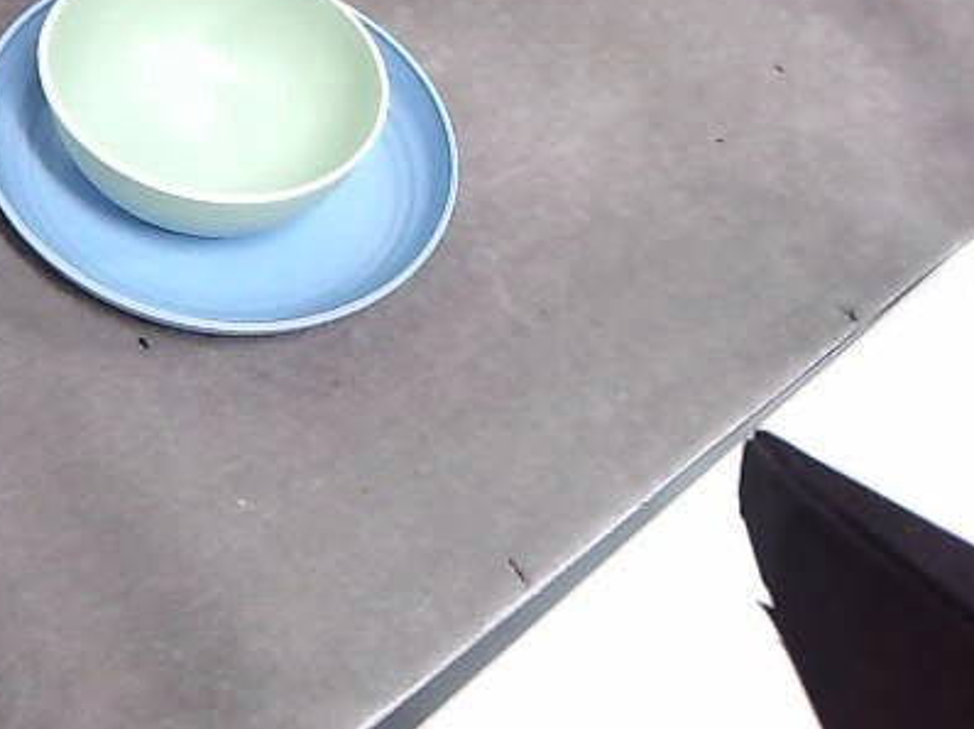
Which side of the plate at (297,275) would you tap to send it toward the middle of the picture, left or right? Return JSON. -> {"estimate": "left"}
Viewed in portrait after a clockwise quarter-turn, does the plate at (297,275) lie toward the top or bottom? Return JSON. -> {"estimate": "top"}
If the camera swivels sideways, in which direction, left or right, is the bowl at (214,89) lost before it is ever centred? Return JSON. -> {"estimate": "right"}
